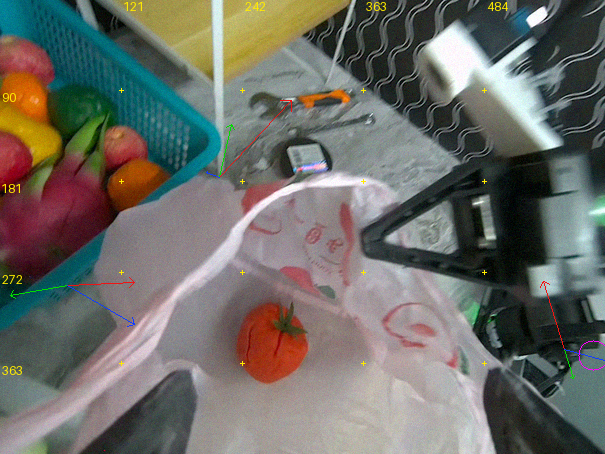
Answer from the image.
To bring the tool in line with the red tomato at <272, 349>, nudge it left.
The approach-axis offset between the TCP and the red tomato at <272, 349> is 14.2 centimetres.
